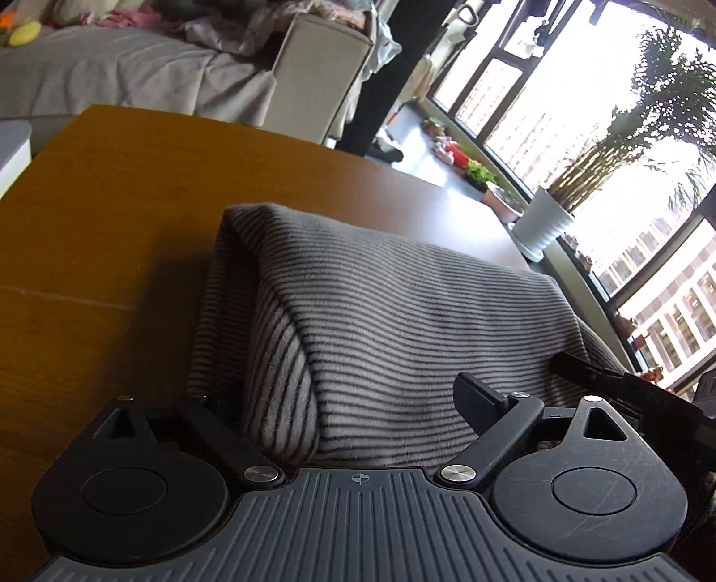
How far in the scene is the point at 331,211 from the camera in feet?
0.938

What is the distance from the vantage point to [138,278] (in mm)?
160

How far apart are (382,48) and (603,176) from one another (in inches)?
57.70

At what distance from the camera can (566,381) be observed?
0.193 metres

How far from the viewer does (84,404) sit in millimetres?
105

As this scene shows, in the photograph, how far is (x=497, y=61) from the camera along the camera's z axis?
253.0 centimetres

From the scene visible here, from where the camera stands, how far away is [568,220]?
1.608 m

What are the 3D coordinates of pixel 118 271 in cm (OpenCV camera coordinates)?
(-13.8, -1.4, 15.6)

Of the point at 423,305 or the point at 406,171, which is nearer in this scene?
the point at 423,305

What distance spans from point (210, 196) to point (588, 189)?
204.7 cm

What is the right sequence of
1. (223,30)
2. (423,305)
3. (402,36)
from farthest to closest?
(402,36), (223,30), (423,305)

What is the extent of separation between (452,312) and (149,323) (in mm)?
166

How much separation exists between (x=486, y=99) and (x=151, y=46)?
304.9cm

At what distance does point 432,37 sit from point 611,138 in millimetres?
1200

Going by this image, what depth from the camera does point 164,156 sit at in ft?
0.776

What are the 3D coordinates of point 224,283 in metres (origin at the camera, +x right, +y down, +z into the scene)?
(-0.069, -0.006, 0.162)

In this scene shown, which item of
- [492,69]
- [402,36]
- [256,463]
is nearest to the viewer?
[256,463]

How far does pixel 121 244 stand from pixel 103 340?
2.71 inches

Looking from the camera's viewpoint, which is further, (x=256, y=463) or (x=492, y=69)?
(x=492, y=69)

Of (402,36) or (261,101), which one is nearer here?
(261,101)

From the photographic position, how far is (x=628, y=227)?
1475 mm

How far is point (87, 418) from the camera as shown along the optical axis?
4.05 inches

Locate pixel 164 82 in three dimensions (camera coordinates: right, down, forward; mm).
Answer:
(-523, -577, 647)
